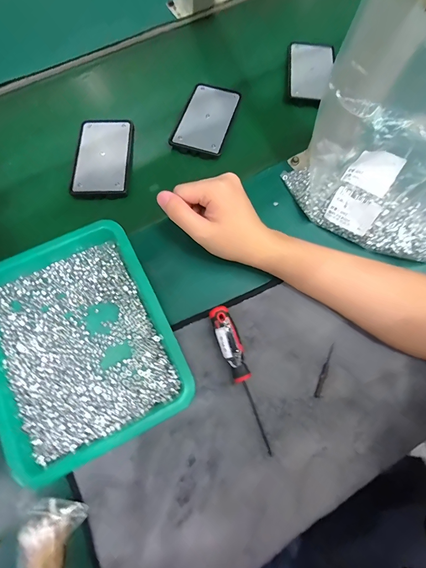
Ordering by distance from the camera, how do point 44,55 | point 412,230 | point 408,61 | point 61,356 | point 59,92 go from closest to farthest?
1. point 408,61
2. point 61,356
3. point 412,230
4. point 59,92
5. point 44,55

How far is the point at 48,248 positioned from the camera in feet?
1.139

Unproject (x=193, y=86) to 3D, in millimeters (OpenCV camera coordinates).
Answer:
(-28, -286, 450)

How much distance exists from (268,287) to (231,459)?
0.582 feet

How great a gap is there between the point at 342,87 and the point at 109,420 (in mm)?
384

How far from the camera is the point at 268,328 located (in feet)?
1.120

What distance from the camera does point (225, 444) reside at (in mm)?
302

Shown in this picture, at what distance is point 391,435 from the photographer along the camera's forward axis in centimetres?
31.0

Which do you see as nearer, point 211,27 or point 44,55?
point 211,27

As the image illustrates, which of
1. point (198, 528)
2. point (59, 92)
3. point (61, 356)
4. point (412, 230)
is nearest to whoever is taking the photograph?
point (198, 528)

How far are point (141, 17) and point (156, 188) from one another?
1.424ft

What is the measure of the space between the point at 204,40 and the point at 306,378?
0.514 meters

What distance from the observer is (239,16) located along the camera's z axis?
518 millimetres

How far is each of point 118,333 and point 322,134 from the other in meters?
0.306

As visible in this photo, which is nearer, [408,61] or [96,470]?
[408,61]

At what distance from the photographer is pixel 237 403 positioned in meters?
0.312

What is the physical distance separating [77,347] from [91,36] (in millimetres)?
659

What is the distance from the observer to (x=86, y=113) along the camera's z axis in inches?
16.94

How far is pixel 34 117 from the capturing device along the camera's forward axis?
427mm

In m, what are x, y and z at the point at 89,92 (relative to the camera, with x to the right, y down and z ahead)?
(-0.172, -0.265, 0.430)

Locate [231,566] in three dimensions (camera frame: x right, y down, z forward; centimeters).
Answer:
(1.7, 25.3, 27.7)

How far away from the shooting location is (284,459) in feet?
0.993

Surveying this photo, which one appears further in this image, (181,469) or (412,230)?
(412,230)
